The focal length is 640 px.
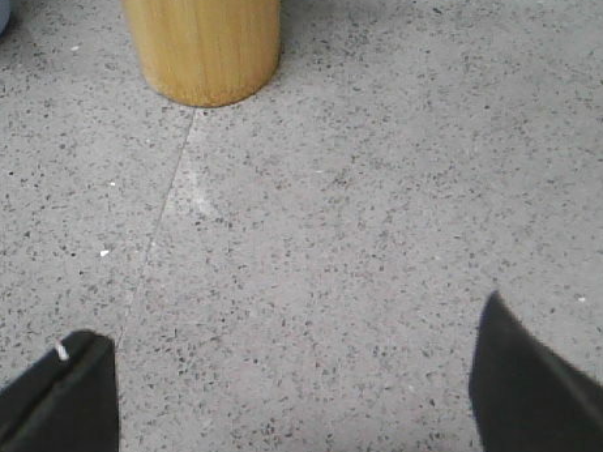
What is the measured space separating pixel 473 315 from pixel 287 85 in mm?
157

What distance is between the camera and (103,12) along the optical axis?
1.237 feet

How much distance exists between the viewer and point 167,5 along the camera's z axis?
281 millimetres

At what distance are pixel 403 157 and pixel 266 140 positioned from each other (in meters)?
0.072

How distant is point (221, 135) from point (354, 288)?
10.9 centimetres

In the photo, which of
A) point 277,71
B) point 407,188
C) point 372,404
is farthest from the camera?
point 277,71

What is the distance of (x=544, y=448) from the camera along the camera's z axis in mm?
90

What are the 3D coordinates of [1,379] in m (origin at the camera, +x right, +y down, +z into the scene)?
(-0.128, 0.065, 0.275)

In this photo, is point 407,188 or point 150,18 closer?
point 150,18

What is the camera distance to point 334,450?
266 millimetres

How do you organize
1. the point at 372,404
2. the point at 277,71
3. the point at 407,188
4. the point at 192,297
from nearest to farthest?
the point at 372,404 → the point at 192,297 → the point at 407,188 → the point at 277,71

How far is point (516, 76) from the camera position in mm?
360

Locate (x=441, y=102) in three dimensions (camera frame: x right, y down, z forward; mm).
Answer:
(76, -67, 350)

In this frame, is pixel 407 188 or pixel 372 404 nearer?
pixel 372 404

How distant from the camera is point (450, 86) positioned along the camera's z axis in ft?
1.168

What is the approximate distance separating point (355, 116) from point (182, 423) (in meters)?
0.178

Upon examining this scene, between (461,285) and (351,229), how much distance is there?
5.7 centimetres

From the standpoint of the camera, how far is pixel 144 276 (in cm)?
29.9

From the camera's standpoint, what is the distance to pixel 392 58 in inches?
14.36

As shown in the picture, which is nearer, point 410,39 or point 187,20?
point 187,20

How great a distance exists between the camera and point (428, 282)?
301 millimetres

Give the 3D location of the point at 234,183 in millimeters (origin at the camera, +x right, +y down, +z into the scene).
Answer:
(-34, -21, 323)

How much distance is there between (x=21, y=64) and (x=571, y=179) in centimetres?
30.2
